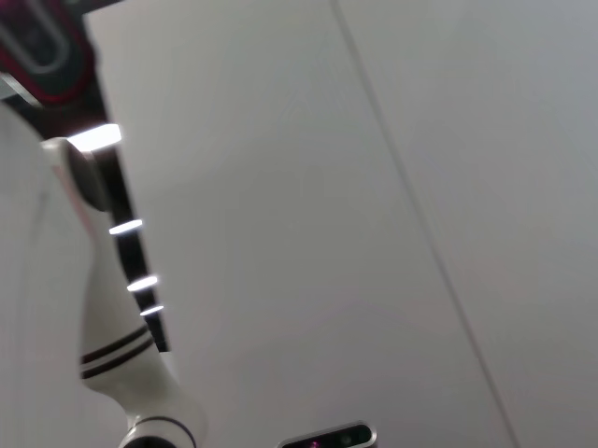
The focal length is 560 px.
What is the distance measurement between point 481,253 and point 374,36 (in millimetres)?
363

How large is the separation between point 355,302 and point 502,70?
41.1cm

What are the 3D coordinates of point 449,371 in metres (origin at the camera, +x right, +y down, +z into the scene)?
(0.187, 0.191, 0.739)

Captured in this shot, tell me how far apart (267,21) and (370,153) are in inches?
10.52

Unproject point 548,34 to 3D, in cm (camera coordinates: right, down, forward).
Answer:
(36.6, -28.8, 85.8)

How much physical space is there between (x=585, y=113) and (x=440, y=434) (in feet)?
1.635

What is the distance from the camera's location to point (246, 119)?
837 millimetres

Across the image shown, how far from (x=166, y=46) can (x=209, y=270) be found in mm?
358

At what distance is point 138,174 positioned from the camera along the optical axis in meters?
0.823

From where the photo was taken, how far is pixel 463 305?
0.760 meters

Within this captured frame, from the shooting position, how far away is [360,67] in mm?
852

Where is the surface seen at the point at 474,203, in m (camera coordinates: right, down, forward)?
(0.236, -0.031, 0.796)

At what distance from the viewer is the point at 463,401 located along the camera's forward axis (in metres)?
0.729

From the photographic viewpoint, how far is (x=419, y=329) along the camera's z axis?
0.753m

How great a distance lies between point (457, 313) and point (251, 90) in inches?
17.19

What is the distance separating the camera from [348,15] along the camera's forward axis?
0.874 meters

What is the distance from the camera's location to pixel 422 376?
29.05 inches

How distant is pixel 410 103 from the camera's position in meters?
0.835
